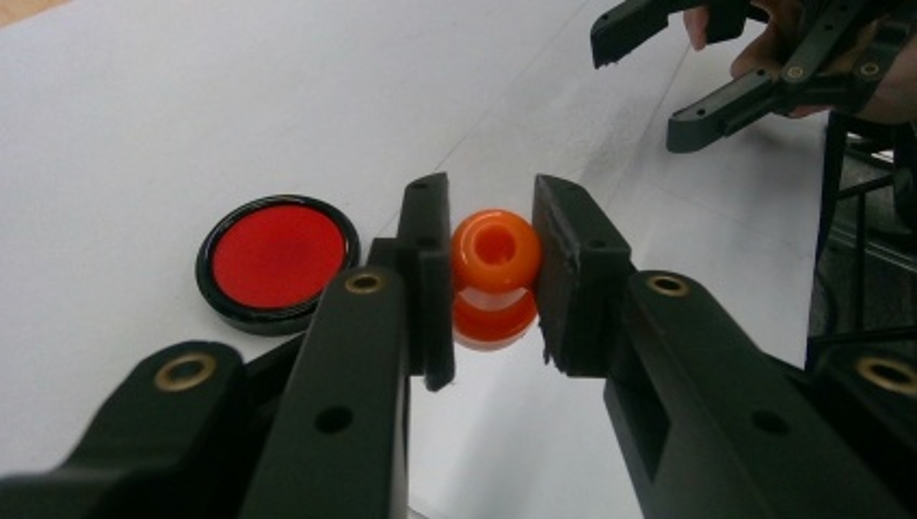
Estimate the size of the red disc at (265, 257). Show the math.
True size ≈ 5.4 cm
Edge pixels: (215, 257), (342, 257)
Size in the image = 342 − 215 = 127 px
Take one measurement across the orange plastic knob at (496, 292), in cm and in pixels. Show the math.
True size ≈ 3.2 cm
Edge pixels: (496, 210), (496, 349)
Size in the image = 349 − 210 = 139 px
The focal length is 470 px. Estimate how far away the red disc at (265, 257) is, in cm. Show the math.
Depth = focal length × true size / size in the image = 470 × 5.4 / 127 = 20.0 cm
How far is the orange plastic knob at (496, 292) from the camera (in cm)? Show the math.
Depth = focal length × true size / size in the image = 470 × 3.2 / 139 = 10.8 cm
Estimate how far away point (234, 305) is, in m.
0.186
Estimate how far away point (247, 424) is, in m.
0.064
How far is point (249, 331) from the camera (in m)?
0.191
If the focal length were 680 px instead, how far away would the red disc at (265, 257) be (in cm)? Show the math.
Depth = focal length × true size / size in the image = 680 × 5.4 / 127 = 28.9 cm
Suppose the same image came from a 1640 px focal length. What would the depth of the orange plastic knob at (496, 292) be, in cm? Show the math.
Depth = focal length × true size / size in the image = 1640 × 3.2 / 139 = 37.8 cm
